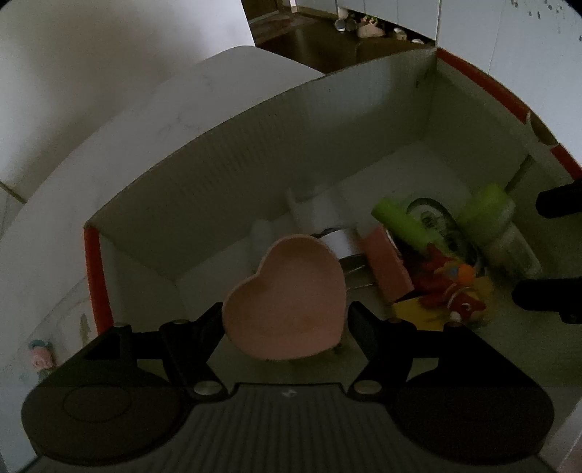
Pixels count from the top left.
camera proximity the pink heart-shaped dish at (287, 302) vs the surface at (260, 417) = the surface at (260, 417)
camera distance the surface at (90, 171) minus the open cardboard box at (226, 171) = 163mm
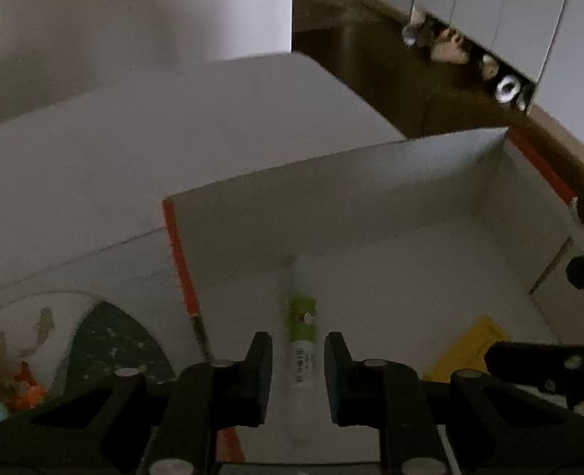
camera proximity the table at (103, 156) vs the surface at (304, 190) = the surface at (304, 190)
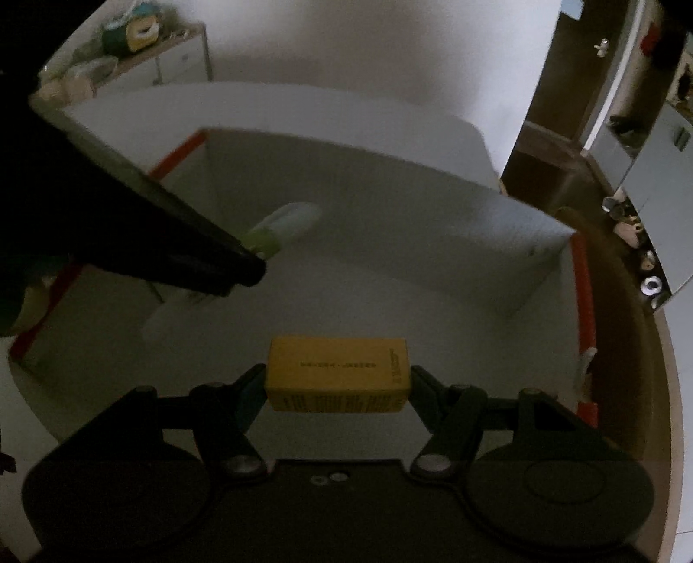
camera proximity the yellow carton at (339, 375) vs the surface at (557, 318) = the yellow carton at (339, 375)
